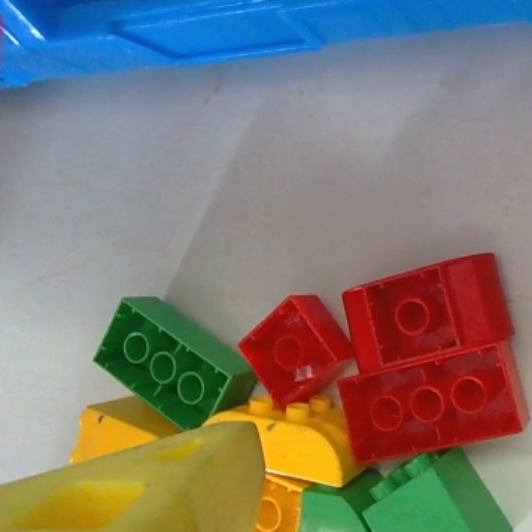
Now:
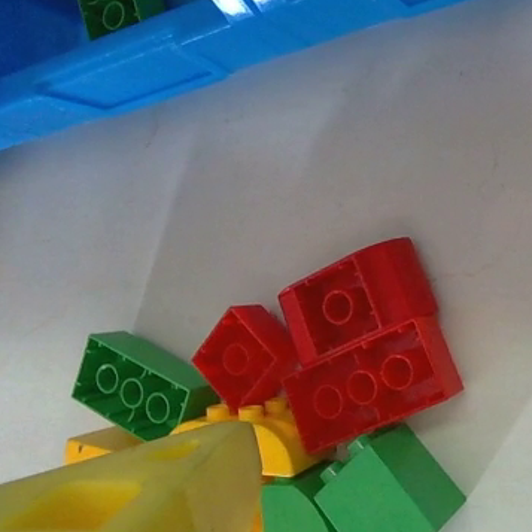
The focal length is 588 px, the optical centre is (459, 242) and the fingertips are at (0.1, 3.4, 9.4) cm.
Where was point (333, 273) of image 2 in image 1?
[412, 280]
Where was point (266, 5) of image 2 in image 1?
out of view
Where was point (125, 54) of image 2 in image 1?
[221, 7]
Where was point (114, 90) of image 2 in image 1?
[191, 40]
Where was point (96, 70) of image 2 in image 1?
[183, 19]
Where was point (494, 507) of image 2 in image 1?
out of view
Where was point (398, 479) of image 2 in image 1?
[456, 505]
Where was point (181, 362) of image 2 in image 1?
[218, 343]
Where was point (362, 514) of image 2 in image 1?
out of view
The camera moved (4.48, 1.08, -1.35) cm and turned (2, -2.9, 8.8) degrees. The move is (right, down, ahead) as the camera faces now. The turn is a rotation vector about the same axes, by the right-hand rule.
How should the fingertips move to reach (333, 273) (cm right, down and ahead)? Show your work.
Match in image 1: (412, 280)
Lens distortion: small
Corrected for the turn = (412, 280) rotated by (-2, 2.9, -8.8) degrees = (450, 305)
Parallax in x = 450 − 333 = 117 px
Pixels from centre = 450 − 459 = -9 px
Depth = (focal length × move right − pixels from centre × move ahead) ÷ parallax = (588 × 4.48 − (-9) × (-1.35)) ÷ 117 = (2634.24 − 12.15) ÷ 117 = 2622.09 ÷ 117 = 22.4 cm
Right of the camera = (x − centre x) × depth ÷ focal length = (333 − 459) × 22.4 ÷ 588 = -4.8 cm
Down from the camera = (y − centre y) × depth ÷ focal length = (273 − 242) × 22.4 ÷ 588 = 1.2 cm
Offset = (right, down, depth) − fingertips = (-4.8, 1.2, 22.4) − (0.1, 3.4, 9.4) = (-4.9, -2.2, 13.0) cm
Between the fingers? no
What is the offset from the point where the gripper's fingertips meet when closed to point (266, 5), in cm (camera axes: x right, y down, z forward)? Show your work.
Match in image 1: out of view, so can't triangulate
Estimated depth ≈ 19.9 cm
Right of the camera = (x − centre x) × depth ÷ focal length = (266 − 459) × 19.9 ÷ 588 = -6.5 cm
Down from the camera = (y − centre y) × depth ÷ focal length = (5 − 242) × 19.9 ÷ 588 = -8.0 cm
Offset = (right, down, depth) − fingertips = (-6.5, -8.0, 19.9) − (0.1, 3.4, 9.4) = (-6.6, -11.4, 10.5) cm
Between the fingers? no
